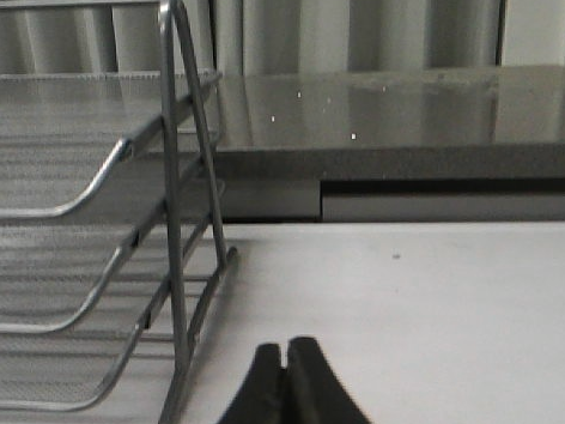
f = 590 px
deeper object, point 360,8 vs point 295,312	Point 360,8
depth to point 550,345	0.47 meters
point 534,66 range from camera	1.20 meters
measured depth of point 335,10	1.25 meters
